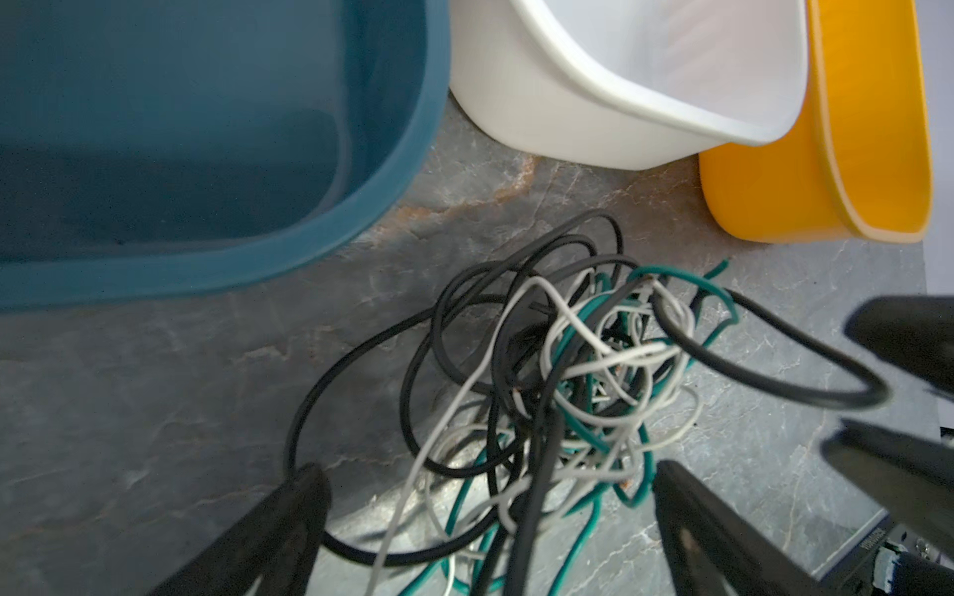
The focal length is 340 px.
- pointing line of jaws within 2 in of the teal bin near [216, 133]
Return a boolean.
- False
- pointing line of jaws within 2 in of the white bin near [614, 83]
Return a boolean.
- False
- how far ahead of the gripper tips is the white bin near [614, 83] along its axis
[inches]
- Approx. 1.8 in
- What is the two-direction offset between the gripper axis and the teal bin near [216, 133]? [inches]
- Left: 3.2 in, up: 3.3 in
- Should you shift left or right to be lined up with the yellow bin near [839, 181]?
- Right
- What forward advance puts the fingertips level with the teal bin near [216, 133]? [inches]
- Approx. 2.1 in
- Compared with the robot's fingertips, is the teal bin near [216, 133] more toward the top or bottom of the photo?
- Top
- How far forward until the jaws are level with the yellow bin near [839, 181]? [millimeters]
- Approx. 97 mm
